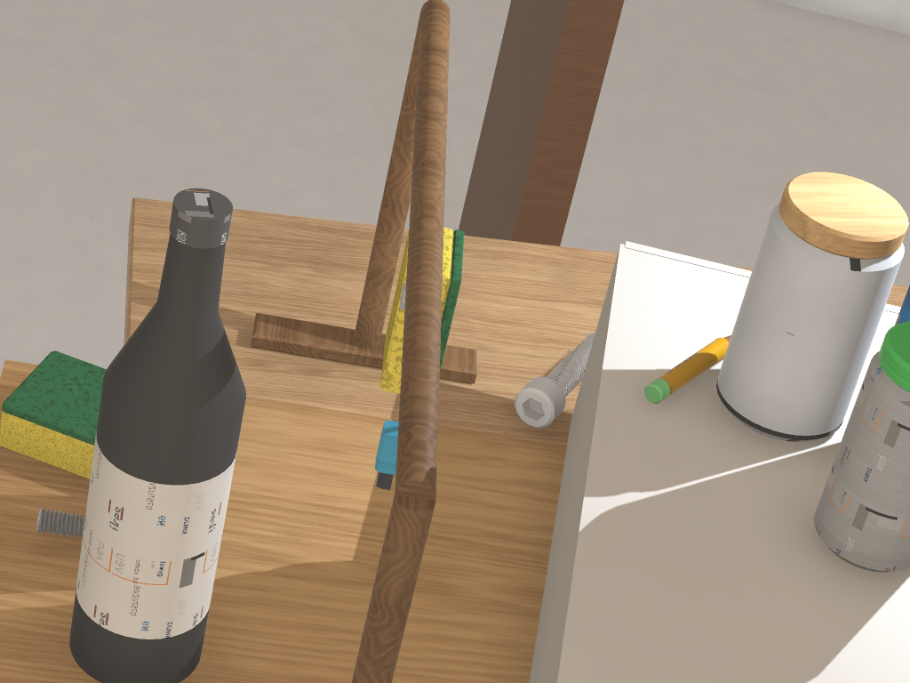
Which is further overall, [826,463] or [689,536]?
[826,463]

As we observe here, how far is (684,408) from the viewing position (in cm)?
131.7

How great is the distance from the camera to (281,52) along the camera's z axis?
3.781 m

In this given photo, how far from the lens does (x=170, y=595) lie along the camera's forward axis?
120.4 centimetres

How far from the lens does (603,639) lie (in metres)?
1.129

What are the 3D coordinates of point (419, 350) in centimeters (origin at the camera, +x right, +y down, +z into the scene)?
(-1.7, 0.5, 107.4)

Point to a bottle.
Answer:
[162,468]

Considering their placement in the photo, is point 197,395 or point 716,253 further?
point 716,253

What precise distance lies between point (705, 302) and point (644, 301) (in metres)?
0.042

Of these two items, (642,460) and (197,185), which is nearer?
(642,460)

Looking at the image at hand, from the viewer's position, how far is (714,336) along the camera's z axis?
4.559ft

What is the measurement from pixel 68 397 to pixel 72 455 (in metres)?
0.040

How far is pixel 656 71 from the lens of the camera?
4.005 m

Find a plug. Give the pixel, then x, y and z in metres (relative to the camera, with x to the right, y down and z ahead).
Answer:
(387, 454), at (-0.034, 0.057, 1.097)

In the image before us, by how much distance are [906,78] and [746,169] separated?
1.963 ft

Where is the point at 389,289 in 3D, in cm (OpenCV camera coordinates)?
(-4.5, -3.6, 152.3)

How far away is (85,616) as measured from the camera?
1227 millimetres

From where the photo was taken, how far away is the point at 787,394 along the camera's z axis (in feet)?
4.212

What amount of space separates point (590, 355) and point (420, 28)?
0.855 feet
